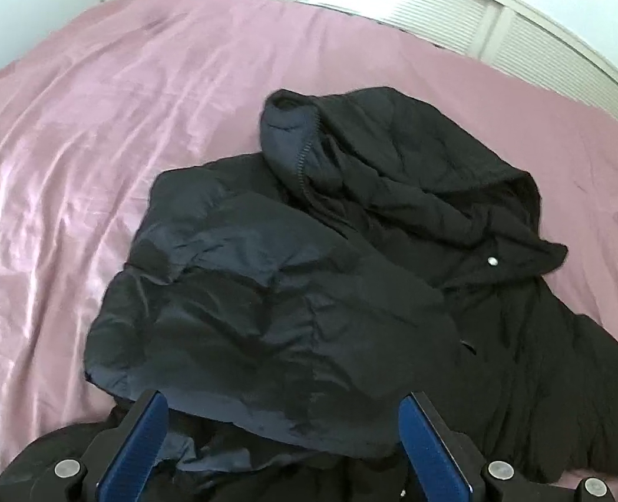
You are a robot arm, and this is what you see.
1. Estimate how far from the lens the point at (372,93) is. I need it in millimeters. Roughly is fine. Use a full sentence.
The point at (372,93) has a depth from the camera of 575 mm.
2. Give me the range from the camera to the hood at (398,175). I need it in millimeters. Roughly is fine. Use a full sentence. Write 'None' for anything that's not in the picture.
The distance from the camera to the hood at (398,175) is 481 mm.
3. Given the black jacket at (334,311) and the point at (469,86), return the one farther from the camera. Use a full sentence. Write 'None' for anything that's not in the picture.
Depth comparison of the black jacket at (334,311) and the point at (469,86): the farther is the point at (469,86).
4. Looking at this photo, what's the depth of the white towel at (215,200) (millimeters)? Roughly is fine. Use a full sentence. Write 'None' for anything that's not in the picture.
None
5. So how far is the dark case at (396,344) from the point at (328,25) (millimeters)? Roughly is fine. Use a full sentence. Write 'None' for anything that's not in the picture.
None
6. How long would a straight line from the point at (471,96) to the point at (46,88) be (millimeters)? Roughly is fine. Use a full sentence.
The vector from the point at (471,96) to the point at (46,88) has a length of 923 mm.
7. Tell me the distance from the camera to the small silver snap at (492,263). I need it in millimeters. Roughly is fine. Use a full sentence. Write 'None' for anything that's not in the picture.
The small silver snap at (492,263) is at a depth of 420 mm.
